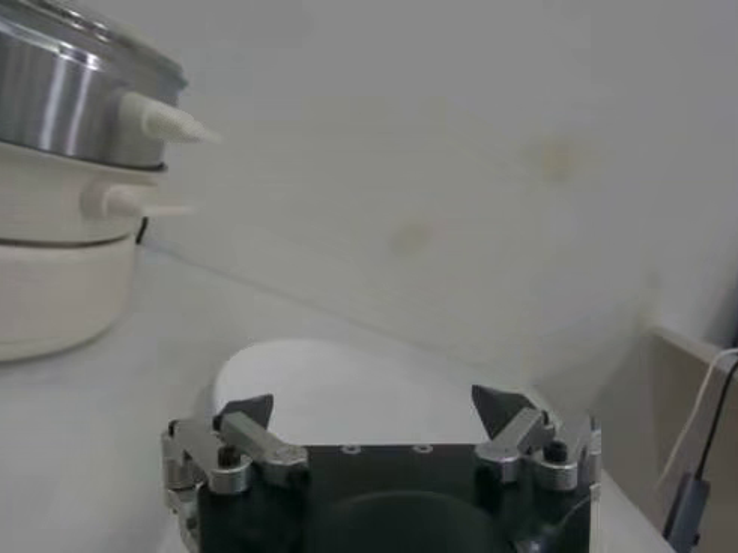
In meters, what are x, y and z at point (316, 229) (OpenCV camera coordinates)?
(-0.074, -0.066, 0.696)

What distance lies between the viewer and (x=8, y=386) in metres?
0.310

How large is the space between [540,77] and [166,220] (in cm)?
54.9

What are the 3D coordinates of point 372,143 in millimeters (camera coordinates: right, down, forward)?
(3, -182, 682)

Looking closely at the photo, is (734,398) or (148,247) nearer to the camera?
(734,398)

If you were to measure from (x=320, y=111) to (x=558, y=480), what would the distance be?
1.991ft

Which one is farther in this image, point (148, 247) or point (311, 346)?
point (148, 247)

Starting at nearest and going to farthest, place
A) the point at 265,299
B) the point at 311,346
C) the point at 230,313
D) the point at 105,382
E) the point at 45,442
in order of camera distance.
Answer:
the point at 45,442 < the point at 105,382 < the point at 311,346 < the point at 230,313 < the point at 265,299

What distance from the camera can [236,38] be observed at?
0.649 metres

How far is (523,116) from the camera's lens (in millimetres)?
690

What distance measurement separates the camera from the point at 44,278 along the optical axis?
12.27 inches

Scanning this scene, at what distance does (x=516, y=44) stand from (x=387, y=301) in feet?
1.279

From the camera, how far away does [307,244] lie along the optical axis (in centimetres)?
69.9

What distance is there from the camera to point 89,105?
0.295 metres

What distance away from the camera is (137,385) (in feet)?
1.203

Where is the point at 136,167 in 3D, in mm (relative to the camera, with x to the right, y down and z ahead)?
(-161, -75, 337)

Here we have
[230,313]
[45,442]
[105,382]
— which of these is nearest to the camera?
[45,442]

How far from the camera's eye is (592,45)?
681 millimetres

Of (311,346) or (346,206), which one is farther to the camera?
(346,206)

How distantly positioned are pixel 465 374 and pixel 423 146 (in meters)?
0.319

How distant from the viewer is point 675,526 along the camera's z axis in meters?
0.546

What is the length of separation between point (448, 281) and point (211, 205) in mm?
353

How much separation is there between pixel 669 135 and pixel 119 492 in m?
0.783
